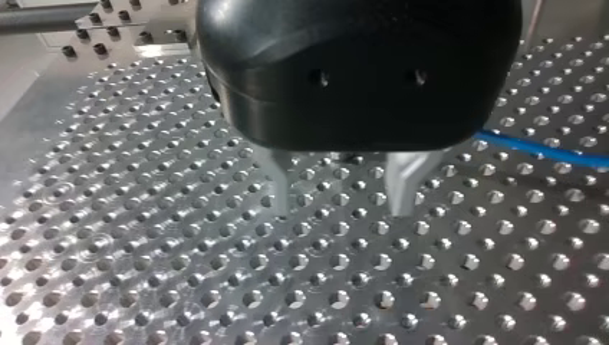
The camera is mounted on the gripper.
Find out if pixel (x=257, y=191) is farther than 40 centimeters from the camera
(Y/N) N
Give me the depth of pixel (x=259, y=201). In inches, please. 9.6 inches
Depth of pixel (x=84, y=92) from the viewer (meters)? 0.339 meters
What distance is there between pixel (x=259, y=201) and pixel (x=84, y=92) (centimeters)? 19.2 centimeters
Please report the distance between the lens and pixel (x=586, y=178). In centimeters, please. 23.4 centimeters
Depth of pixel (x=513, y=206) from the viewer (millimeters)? 226 millimeters
